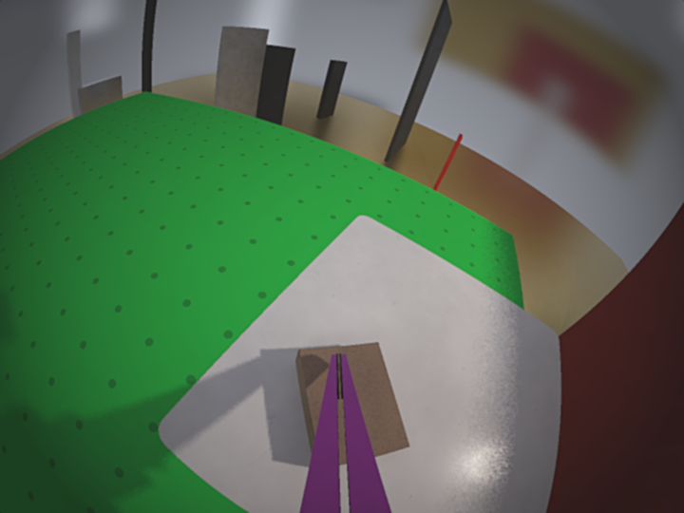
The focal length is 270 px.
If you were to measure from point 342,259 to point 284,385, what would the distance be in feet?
0.48

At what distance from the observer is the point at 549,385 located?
0.22 metres

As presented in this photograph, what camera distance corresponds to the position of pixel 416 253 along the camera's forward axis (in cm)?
32.3

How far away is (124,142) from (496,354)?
681 millimetres

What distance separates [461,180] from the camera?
250.8cm

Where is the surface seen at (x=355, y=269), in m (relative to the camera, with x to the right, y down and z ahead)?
(0.014, 0.013, 0.278)

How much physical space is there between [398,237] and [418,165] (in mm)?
2349

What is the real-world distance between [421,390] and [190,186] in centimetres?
35.8

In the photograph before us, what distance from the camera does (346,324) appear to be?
0.750 ft

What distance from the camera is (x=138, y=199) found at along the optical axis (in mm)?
267

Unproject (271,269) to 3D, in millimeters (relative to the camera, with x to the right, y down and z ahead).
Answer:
(-69, 12, 251)

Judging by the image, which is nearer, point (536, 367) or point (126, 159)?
point (536, 367)

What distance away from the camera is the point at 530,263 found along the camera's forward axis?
5.767 ft

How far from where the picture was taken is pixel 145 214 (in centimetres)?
25.4

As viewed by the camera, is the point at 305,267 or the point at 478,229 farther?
the point at 478,229

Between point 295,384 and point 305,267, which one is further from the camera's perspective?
point 305,267

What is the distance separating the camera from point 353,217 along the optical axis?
343 mm
